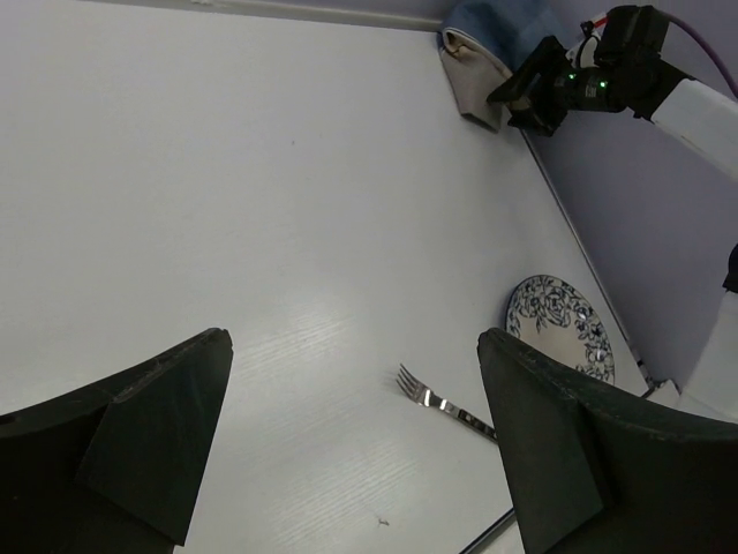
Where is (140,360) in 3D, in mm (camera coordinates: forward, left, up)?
(384, 199, -66)

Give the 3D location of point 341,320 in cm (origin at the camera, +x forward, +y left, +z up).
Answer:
(49.4, 3.3, -4.0)

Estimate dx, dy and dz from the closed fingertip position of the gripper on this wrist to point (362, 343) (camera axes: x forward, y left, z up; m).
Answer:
(0.349, 0.005, -0.050)

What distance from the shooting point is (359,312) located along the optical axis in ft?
1.668

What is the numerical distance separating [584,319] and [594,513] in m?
0.677

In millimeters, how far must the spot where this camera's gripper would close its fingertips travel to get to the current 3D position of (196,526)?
317

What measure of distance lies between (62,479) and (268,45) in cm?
61.6

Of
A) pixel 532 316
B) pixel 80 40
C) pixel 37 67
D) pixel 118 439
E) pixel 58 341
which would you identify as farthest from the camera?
pixel 532 316

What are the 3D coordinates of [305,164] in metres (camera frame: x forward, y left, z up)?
(0.537, 0.080, 0.141)

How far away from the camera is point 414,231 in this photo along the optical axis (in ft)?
1.931

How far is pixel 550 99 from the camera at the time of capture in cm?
65.7

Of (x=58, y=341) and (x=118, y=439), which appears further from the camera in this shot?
(x=58, y=341)

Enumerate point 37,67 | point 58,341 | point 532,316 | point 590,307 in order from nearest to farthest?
point 58,341 → point 37,67 → point 532,316 → point 590,307

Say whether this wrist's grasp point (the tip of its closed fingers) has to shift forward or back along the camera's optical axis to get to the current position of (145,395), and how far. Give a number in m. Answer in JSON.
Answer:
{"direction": "back", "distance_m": 0.056}

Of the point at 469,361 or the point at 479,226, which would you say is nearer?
the point at 469,361

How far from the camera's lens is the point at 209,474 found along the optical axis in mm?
384

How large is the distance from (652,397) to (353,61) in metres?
0.695

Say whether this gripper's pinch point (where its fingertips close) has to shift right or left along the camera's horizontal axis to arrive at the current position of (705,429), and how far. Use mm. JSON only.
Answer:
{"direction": "right", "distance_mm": 50}

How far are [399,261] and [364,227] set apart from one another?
0.195ft

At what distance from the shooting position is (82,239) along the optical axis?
1.284 feet

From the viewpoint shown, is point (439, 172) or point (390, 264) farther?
point (439, 172)

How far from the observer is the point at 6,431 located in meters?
0.065

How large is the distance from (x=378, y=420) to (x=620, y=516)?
1.402 feet

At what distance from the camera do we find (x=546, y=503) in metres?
0.093

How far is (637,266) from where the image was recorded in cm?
75.6

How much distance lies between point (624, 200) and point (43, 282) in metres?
0.799

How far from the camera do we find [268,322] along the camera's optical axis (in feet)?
1.480
